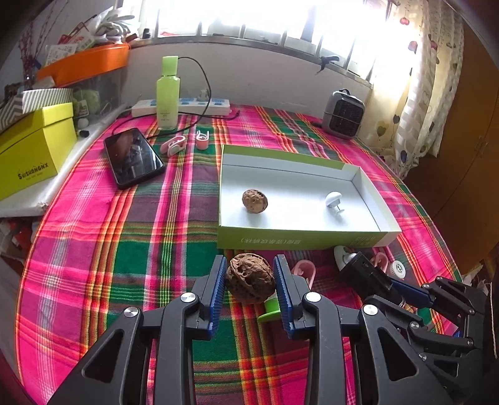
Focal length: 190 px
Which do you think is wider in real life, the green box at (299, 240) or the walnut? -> The green box
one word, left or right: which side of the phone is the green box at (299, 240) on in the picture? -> Right
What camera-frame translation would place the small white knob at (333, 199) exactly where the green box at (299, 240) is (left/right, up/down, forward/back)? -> 6.3 centimetres to the left, 4.4 centimetres down, 5.8 centimetres back
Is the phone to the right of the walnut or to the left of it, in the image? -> Left
